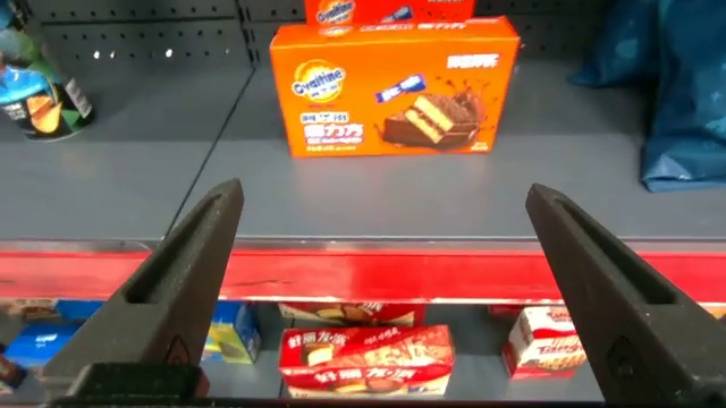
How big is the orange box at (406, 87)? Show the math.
Physical size ≈ 16.6 cm
Edge pixels: (279, 92), (507, 84)
Size in pixels = sqrt((507 - 279)^2 + (92 - 84)^2) = 228 px
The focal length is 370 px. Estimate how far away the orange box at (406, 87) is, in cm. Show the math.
Depth = focal length * physical size / size in pixels = 370 * 16.6 / 228 = 26.9 cm
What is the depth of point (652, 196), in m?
0.273
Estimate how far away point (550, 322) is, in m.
0.497
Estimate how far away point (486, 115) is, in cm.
28.5
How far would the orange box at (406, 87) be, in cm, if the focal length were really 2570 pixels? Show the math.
Depth = focal length * physical size / size in pixels = 2570 * 16.6 / 228 = 187.1 cm
